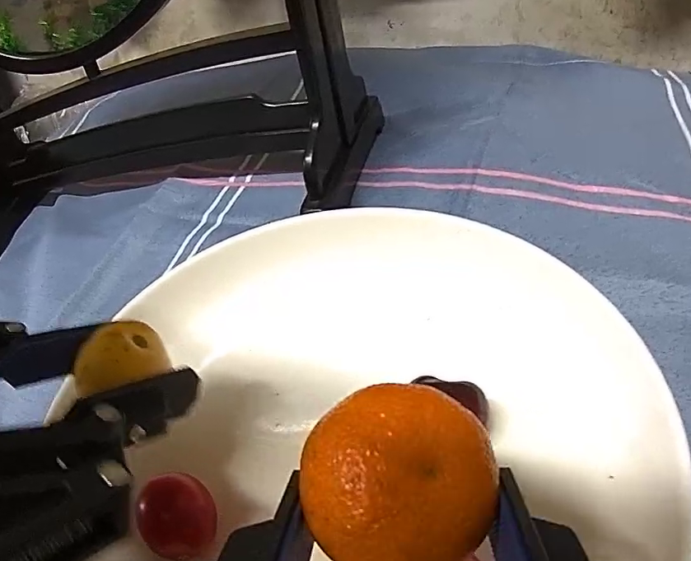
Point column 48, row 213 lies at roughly 409 millimetres from the camera.
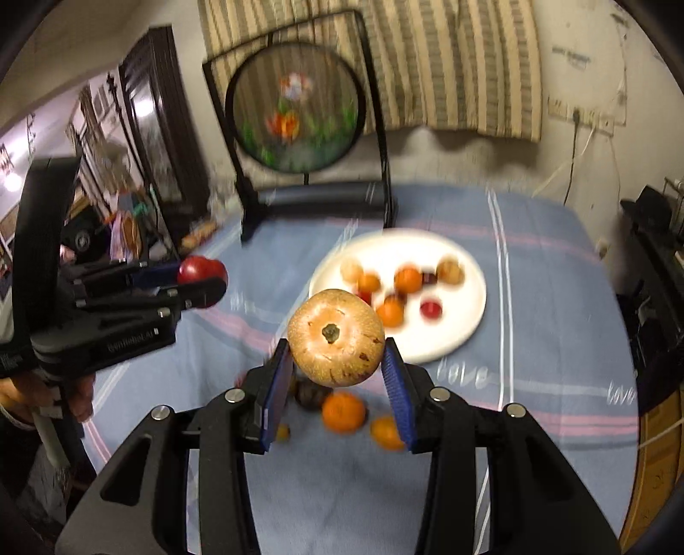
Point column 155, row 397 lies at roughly 316 millimetres from the camera.
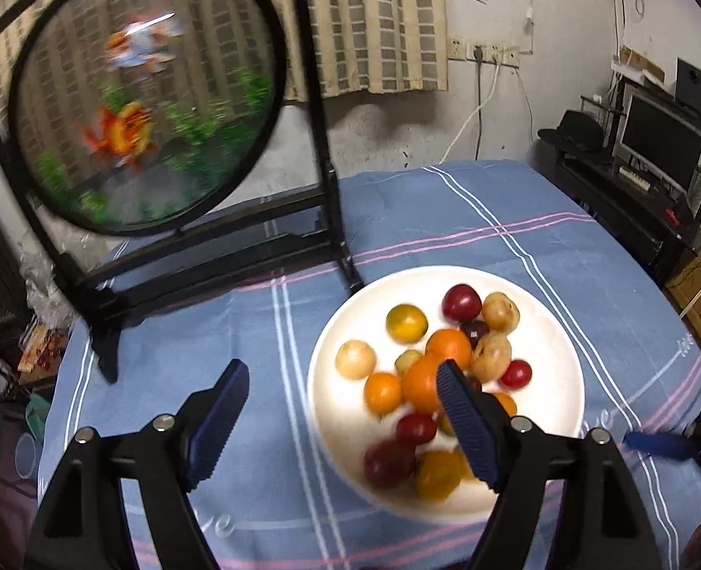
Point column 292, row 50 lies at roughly 601 millimetres from the camera.
